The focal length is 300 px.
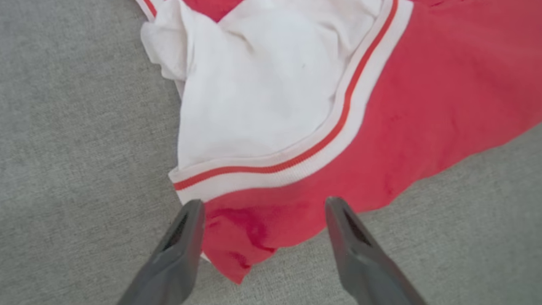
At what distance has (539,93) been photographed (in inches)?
6.95

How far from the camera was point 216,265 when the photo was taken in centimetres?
15.2

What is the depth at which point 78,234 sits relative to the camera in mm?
153

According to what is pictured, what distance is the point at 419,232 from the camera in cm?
17.2

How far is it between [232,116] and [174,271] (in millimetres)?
88

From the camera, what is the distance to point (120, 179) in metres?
0.157

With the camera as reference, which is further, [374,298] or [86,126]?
[86,126]

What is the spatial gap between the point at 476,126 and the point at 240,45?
0.140 m

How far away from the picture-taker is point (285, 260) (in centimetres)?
16.5

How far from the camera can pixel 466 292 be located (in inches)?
6.88

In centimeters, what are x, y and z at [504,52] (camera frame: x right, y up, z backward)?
(13.7, 5.9, -17.6)

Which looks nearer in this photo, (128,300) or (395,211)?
(128,300)

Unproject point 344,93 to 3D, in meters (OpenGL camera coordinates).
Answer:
(0.038, 0.031, -0.157)

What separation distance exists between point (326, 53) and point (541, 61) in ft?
0.441

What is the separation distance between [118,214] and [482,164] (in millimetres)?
207

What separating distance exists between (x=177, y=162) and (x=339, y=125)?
87 mm

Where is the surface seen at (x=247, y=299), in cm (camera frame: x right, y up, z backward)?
(-1.3, -8.0, -16.2)

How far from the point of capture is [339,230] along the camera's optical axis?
0.088 metres

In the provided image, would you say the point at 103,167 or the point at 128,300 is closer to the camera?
the point at 128,300

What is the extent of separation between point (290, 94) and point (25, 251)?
6.17 inches

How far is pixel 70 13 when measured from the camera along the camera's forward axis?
16.0cm
